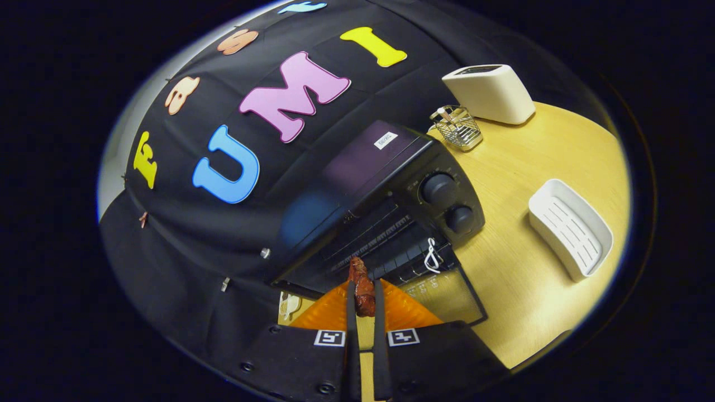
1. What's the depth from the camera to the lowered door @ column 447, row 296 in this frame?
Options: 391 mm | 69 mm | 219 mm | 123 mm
219 mm
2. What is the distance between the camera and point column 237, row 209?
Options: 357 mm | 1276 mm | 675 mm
675 mm
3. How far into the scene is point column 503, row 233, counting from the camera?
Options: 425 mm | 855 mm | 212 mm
212 mm
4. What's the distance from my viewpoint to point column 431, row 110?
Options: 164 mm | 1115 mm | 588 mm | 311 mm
588 mm
